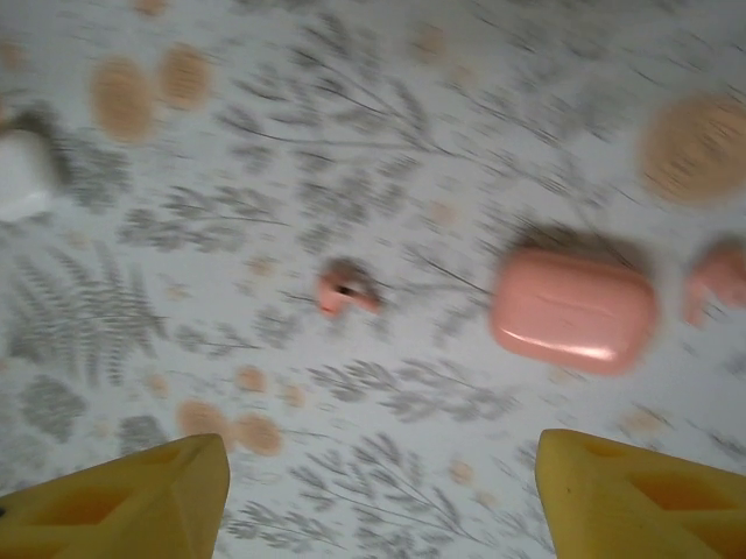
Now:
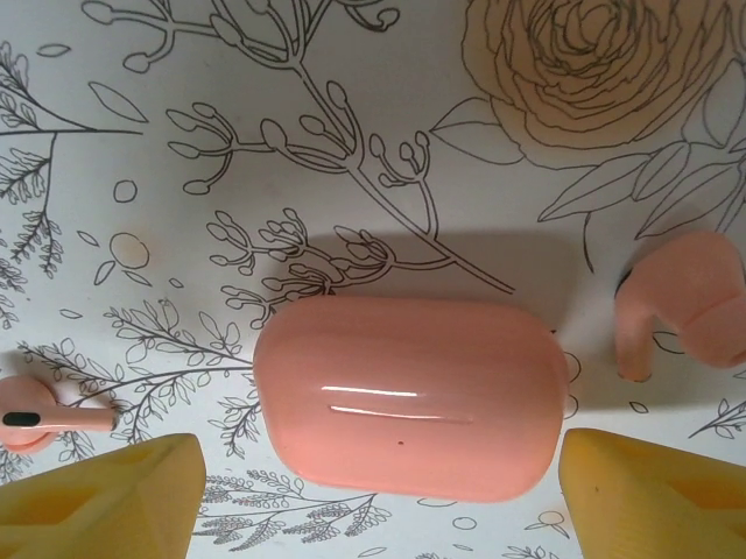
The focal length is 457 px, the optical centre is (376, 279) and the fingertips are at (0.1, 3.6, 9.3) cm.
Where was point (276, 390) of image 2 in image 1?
[509, 287]
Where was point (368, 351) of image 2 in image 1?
[565, 272]
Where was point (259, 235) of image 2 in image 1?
[510, 217]
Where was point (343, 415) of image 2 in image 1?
[542, 302]
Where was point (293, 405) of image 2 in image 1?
[516, 295]
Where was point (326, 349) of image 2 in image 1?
[544, 269]
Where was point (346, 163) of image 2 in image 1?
[566, 190]
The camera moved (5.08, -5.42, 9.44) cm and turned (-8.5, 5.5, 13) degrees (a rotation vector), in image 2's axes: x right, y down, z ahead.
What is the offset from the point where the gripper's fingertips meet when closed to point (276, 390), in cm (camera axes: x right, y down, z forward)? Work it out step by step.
Same point in image 1: (509, 287)
Lens distortion: small
Without the rotation = (509, 287) rotated by (8.5, -5.5, -13) degrees = (455, 195)
Shift in y = 195 − 390 = -195 px
Pixels from centre = 195 − 279 = -84 px
Depth = (focal length × move down − pixels from centre × move ahead) / shift = (457 × (-5.42) − (-84) × 9.44) / (-195) = (-2476.94 − (-792.96)) / (-195) = -1683.98 / (-195) = 8.6 cm
Right of the camera = (x − centre x) × depth / focal length = (276 − 376) × 8.6 / 457 = -1.9 cm
Down from the camera = (y − centre y) × depth / focal length = (390 − 279) × 8.6 / 457 = 2.1 cm
Offset = (right, down, depth) − fingertips = (-1.9, 2.1, 8.6) − (0.1, 3.6, 9.3) = (-2.0, -1.5, -0.7) cm
If I closed now, would that point be between the fingertips? maybe
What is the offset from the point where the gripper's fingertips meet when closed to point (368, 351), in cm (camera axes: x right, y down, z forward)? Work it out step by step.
Same point in image 1: (565, 272)
Lens distortion: small
Without the rotation = (565, 272) rotated by (8.5, -5.5, -13) degrees = (505, 168)
Shift in y = 168 − 351 = -183 px
Pixels from centre = 168 − 279 = -111 px
Depth = (focal length × move down − pixels from centre × move ahead) / shift = (457 × (-5.42) − (-111) × 9.44) / (-183) = (-2476.94 − (-1047.84)) / (-183) = -1429.1 / (-183) = 7.8 cm
Right of the camera = (x − centre x) × depth / focal length = (368 − 376) × 7.8 / 457 = -0.1 cm
Down from the camera = (y − centre y) × depth / focal length = (351 − 279) × 7.8 / 457 = 1.2 cm
Offset = (right, down, depth) − fingertips = (-0.1, 1.2, 7.8) − (0.1, 3.6, 9.3) = (-0.2, -2.4, -1.5) cm
If I closed now, would that point be between the fingertips? no
